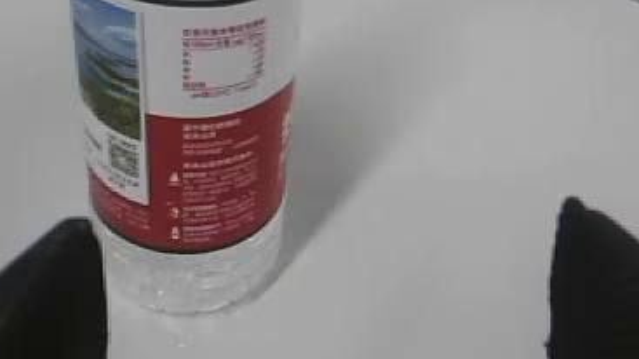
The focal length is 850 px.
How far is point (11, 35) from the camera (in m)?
0.393
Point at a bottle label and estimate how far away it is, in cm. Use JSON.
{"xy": [185, 81], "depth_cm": 21.9}
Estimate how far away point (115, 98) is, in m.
0.227
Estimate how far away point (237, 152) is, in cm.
23.9
